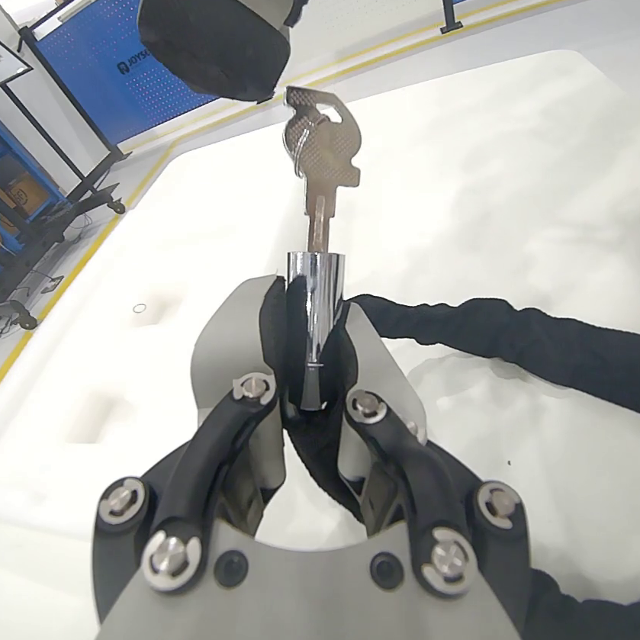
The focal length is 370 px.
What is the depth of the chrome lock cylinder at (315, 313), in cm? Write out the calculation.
Real size ≈ 4.7 cm
Endpoints: (315, 252), (315, 409)
Size in pixels = 409 - 252 = 157 px
Distance = focal length * real size / size in pixels = 370 * 4.7 / 157 = 11.1 cm
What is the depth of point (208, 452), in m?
0.072
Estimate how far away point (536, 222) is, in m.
0.256
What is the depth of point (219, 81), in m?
0.151
